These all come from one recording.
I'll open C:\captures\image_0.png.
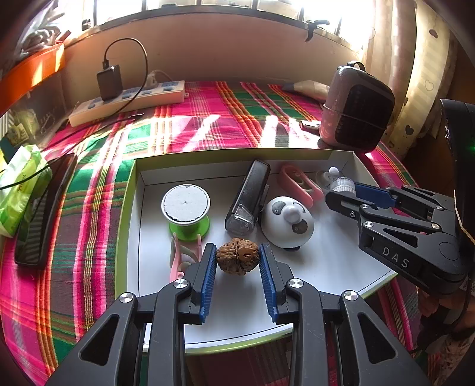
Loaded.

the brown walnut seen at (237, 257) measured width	27 millimetres
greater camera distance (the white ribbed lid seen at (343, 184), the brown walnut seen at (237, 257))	the white ribbed lid
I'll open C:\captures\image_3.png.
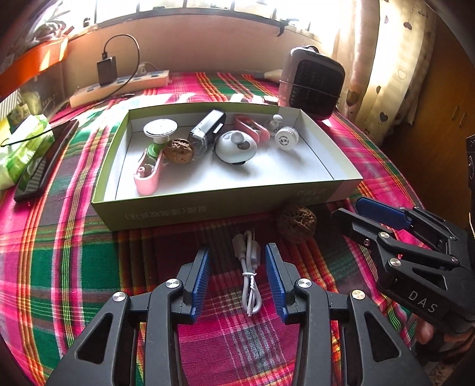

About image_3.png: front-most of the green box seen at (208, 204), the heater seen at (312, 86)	the green box
